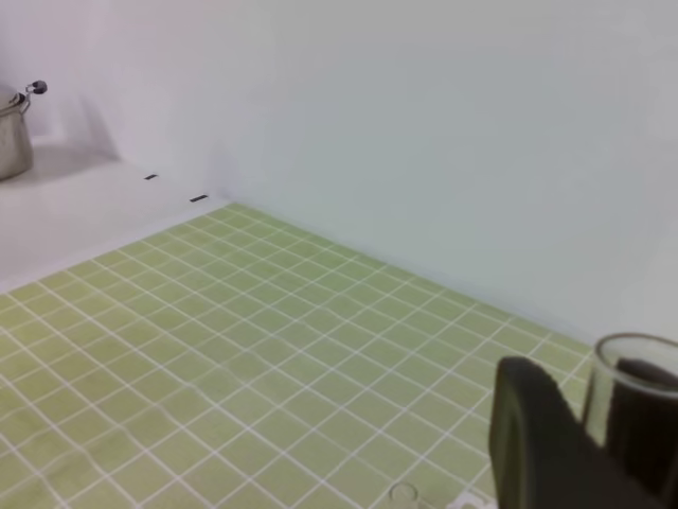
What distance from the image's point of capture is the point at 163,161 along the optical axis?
1182mm

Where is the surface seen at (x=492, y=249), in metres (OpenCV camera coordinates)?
(0.193, -0.027, 0.758)

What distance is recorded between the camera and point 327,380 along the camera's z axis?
0.661m

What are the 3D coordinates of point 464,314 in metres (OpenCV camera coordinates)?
(0.163, 0.050, 0.767)

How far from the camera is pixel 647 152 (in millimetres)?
594

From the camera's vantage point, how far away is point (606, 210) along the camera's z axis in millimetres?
645

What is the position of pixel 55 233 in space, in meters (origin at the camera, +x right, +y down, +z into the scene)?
(-0.418, -0.059, 0.996)

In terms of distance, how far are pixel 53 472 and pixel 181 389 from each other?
0.455 feet

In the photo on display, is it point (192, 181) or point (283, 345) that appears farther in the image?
point (192, 181)

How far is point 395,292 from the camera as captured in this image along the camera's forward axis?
812 millimetres

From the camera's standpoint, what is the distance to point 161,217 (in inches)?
40.87

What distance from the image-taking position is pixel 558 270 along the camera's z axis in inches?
27.93

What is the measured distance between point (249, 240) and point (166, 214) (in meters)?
0.190

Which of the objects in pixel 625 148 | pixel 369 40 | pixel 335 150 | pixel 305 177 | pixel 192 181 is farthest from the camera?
pixel 192 181

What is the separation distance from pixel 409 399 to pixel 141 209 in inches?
25.04

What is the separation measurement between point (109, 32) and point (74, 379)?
710 millimetres

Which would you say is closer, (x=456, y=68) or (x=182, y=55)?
(x=456, y=68)

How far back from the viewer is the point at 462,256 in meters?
0.792

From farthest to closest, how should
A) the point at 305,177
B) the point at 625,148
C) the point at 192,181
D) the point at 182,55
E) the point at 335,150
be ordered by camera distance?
1. the point at 192,181
2. the point at 182,55
3. the point at 305,177
4. the point at 335,150
5. the point at 625,148

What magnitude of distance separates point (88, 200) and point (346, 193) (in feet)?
1.627

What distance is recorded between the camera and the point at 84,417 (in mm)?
619

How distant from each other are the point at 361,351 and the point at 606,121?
334 millimetres

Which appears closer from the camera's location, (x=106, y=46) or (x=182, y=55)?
(x=182, y=55)
